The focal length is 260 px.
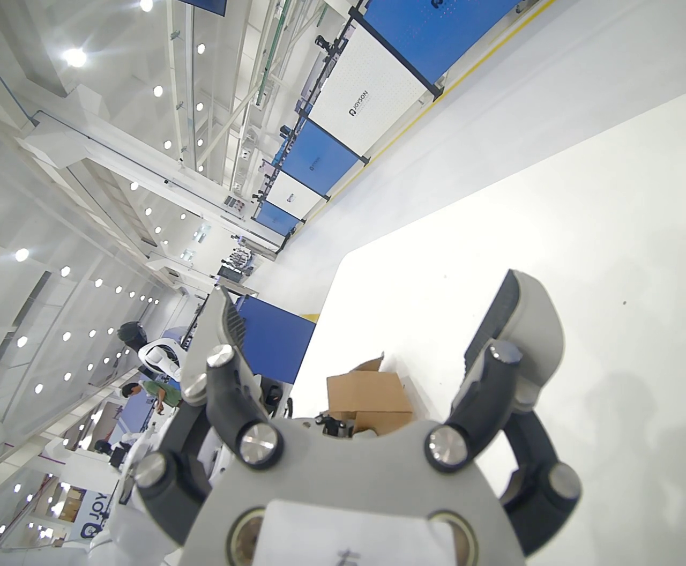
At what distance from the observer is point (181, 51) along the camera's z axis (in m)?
3.778

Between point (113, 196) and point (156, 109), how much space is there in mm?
1926

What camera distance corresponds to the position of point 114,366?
17.895ft

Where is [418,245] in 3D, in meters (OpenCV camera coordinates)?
(0.155, -0.062, 0.592)

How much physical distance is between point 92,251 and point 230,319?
7.061 metres

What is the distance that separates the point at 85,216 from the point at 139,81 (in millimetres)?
2620

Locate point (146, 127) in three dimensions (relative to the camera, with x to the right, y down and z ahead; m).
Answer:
(-3.884, -2.739, 4.513)

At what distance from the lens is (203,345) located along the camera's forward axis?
0.286ft

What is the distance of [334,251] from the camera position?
3.325m

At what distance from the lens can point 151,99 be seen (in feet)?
13.848

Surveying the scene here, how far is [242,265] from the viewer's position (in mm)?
6100

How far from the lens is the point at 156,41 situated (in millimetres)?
3543

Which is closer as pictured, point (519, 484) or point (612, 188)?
point (519, 484)

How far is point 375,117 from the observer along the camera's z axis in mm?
3444

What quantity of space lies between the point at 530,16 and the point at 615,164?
283.3cm

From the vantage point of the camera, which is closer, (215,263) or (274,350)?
(274,350)

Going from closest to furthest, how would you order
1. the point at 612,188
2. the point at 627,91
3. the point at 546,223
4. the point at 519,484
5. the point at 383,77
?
1. the point at 519,484
2. the point at 612,188
3. the point at 546,223
4. the point at 627,91
5. the point at 383,77

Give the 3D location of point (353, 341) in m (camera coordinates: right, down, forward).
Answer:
(0.006, 0.165, 0.625)

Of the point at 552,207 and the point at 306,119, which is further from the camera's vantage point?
the point at 306,119

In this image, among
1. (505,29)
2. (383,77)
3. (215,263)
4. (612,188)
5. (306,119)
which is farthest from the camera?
(215,263)

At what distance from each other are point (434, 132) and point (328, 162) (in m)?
2.344

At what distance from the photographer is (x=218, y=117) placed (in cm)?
539.7

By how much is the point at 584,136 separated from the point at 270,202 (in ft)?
17.463
